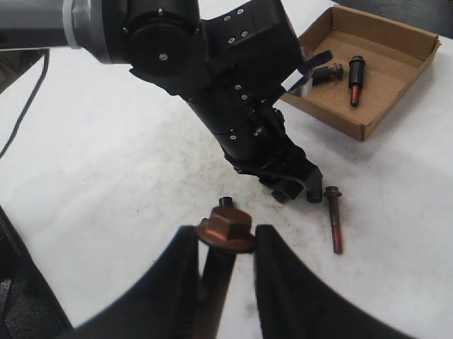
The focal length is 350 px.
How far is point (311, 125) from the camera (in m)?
0.467
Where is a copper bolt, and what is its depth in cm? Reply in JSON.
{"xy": [225, 227], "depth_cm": 11.0}
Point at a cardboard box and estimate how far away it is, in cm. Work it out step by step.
Pixel: (397, 36)
Edge pixels: (327, 123), (382, 17)
Span in pixels = √((382 − 327)² + (123 − 17)²) = 119 px
True span ≈ 16.2 cm
Depth = focal length × true span / span in pixels = 350 × 16.2 / 119 = 47.6 cm
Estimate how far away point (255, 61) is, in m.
0.260
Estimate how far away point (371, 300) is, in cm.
35.1
